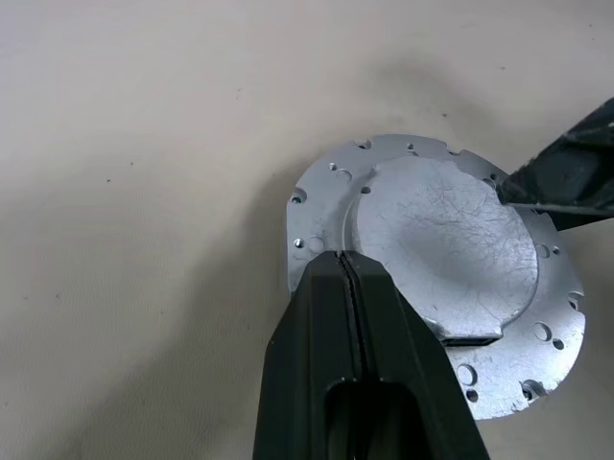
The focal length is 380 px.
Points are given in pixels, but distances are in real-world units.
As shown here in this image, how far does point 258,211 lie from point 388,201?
5.8cm

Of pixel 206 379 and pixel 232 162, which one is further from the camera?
pixel 232 162

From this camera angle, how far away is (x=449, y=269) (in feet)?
0.341

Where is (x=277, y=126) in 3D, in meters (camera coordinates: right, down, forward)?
(-0.014, -0.050, 0.178)

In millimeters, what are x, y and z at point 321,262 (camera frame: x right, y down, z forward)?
(3, 7, 85)

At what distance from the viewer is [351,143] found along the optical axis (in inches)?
5.16

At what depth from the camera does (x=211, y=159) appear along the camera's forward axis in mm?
161

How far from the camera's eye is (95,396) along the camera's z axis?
0.111 m

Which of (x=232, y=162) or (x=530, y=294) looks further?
(x=232, y=162)

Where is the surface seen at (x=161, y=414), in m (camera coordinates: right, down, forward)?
(-0.043, 0.054, 0.111)

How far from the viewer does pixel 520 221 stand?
0.116m

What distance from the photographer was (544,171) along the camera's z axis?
112mm

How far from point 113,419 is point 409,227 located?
4.00 inches

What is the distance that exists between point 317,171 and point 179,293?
6.3 centimetres

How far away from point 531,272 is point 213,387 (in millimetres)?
100

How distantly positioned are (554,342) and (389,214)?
0.058 meters

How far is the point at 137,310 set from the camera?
12.5cm

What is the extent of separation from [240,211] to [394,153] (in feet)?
0.206

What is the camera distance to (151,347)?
0.395 ft

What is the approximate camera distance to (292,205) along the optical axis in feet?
0.366
